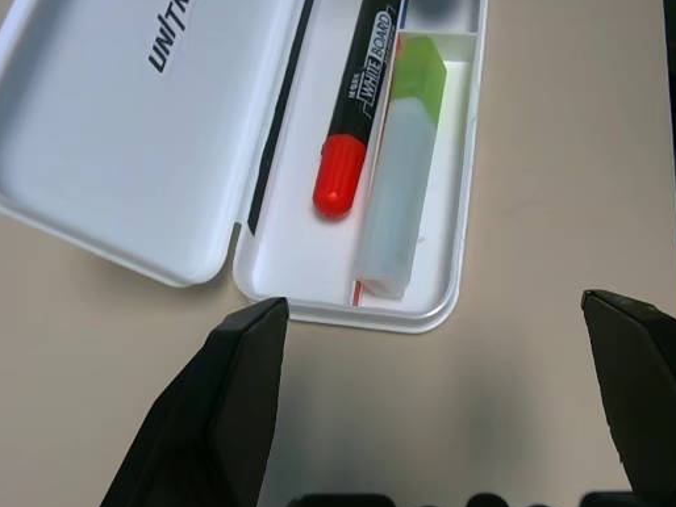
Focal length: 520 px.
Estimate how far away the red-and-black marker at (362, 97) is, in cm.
22.7
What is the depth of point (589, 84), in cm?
23.4
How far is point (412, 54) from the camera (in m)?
0.220
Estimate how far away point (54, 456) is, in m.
0.186
